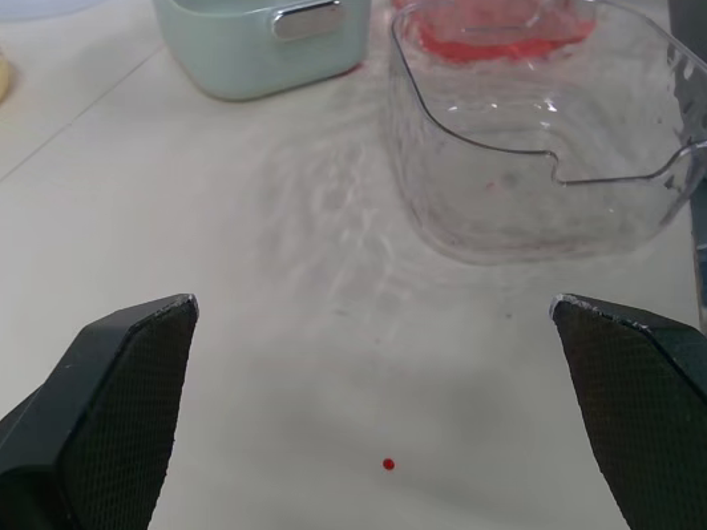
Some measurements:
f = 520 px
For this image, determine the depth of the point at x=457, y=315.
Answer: about 24.9 centimetres
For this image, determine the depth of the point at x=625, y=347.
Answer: about 8.0 centimetres
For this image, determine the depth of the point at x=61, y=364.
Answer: about 6.6 centimetres
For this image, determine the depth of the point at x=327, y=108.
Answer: about 35.6 centimetres
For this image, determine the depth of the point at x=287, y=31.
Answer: about 33.3 centimetres
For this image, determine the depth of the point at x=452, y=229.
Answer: about 27.8 centimetres
